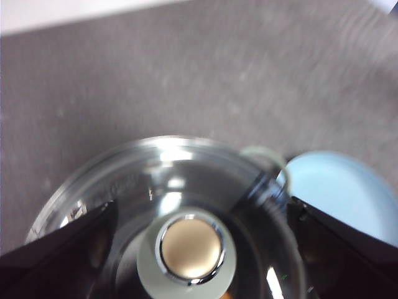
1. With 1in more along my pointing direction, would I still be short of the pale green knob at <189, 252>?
yep
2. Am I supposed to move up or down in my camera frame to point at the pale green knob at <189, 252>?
down
